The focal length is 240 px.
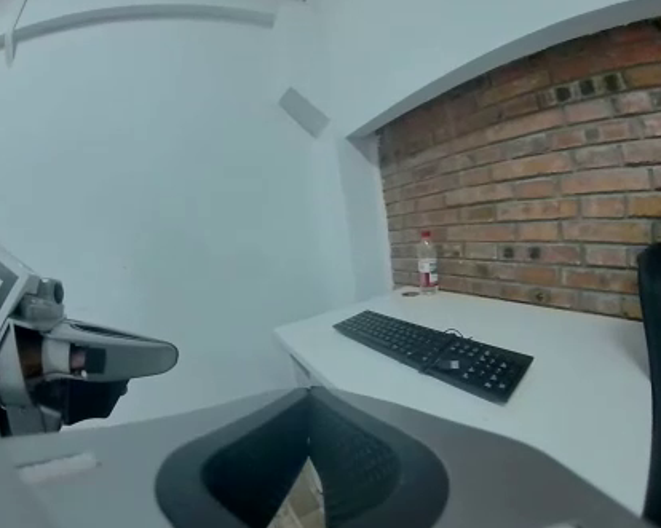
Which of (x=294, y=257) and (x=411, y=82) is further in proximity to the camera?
(x=294, y=257)

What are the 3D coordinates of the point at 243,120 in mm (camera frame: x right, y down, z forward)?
(-352, -602, 886)

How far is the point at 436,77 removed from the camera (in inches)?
22.32

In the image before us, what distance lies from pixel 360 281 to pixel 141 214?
0.90 m

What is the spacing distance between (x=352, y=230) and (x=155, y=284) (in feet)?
2.60

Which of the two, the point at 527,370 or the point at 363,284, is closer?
the point at 527,370

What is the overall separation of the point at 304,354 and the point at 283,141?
0.88 metres

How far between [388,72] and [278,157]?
21.09 inches

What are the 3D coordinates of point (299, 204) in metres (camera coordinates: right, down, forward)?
(-0.132, -0.255, 1.018)

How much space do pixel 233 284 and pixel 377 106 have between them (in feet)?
2.80

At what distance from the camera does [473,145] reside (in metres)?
0.67

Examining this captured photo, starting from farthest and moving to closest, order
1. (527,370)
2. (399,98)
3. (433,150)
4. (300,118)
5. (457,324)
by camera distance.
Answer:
(300,118) > (433,150) > (399,98) > (457,324) > (527,370)

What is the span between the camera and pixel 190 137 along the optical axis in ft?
2.60

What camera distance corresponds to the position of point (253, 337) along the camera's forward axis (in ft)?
3.07

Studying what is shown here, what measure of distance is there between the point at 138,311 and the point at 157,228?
0.32 metres

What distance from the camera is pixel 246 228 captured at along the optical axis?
913 millimetres

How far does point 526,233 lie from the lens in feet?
1.92

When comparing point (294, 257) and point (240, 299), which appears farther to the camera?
point (294, 257)

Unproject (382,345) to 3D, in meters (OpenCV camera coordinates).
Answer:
(0.110, 0.169, 0.485)

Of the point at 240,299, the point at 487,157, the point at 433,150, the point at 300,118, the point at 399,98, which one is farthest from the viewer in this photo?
the point at 300,118

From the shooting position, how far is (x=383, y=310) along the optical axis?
0.76 metres

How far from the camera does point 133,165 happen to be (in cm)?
69.4

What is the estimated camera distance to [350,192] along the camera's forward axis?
0.98 m
